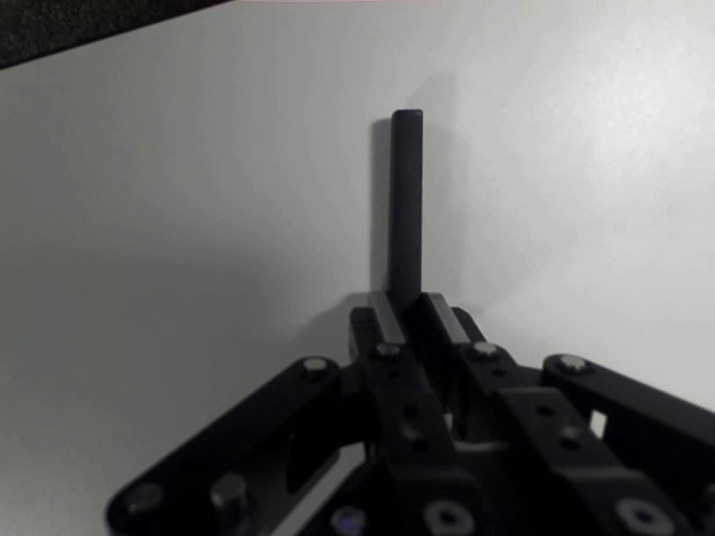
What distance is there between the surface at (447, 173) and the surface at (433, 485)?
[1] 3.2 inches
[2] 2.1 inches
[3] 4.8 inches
3
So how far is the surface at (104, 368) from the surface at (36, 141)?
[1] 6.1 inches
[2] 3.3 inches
2
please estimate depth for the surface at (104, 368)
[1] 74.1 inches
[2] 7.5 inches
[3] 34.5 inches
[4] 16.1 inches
2
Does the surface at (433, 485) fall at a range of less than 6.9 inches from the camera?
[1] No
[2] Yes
2
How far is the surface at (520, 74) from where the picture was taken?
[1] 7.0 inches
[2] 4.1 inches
1
